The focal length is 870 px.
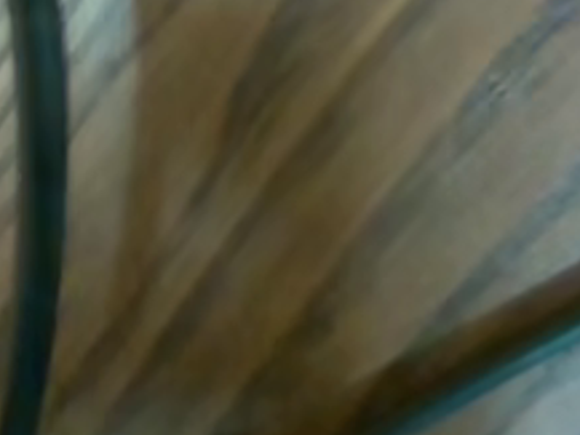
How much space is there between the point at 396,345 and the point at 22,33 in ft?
0.17

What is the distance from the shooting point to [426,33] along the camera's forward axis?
0.09 metres

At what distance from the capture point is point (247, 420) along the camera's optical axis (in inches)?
3.90

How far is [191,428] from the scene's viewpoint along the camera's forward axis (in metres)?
0.10

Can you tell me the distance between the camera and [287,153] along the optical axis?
0.09m

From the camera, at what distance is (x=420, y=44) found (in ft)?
0.29

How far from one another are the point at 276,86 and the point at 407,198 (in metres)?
0.02

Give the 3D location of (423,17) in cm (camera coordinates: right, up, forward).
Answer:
(1.2, 1.9, 8.8)

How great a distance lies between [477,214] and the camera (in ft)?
0.30

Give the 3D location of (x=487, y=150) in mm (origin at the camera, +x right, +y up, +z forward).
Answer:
(18, 6, 91)

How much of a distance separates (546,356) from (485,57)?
0.03 m

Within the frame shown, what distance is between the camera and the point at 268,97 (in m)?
0.09

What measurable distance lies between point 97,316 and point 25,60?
0.03 metres

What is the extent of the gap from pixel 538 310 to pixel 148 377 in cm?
4.2

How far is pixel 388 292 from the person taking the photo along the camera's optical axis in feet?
0.31

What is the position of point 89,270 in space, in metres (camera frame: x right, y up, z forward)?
(-0.023, -0.006, 0.095)

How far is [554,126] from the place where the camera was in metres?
0.09
